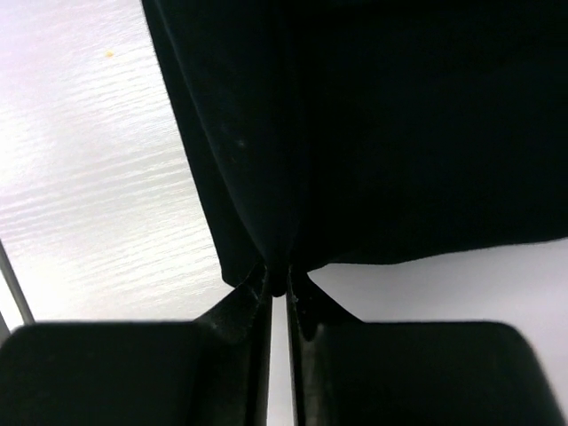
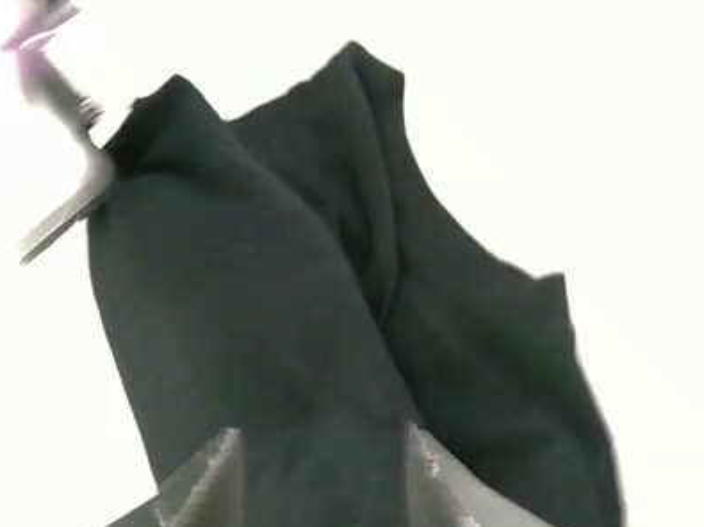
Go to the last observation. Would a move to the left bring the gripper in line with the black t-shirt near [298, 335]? Yes.
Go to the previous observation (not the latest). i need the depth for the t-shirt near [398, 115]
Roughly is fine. The t-shirt near [398, 115] is at a depth of 154 millimeters.
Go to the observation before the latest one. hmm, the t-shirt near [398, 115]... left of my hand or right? Measured against the claw, the t-shirt near [398, 115] lies right.
